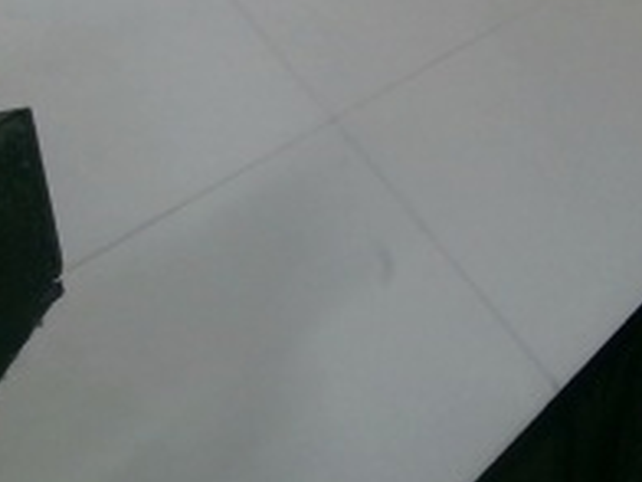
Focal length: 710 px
> Which is farther from the spot the photo was taken from, the surface at (237, 460) or the surface at (247, 1)?
1: the surface at (237, 460)
2: the surface at (247, 1)
2
> Which is farther from the spot the photo was taken from, the surface at (601, 119) or the surface at (361, 349)?
1: the surface at (361, 349)
2: the surface at (601, 119)
2
> Which is farther from the spot the photo was taken from, the surface at (221, 404) or the surface at (637, 477)?
1: the surface at (221, 404)
2: the surface at (637, 477)
2
> what depth is the surface at (463, 211) at
1: 43.8 centimetres
2: 22.5 centimetres
2
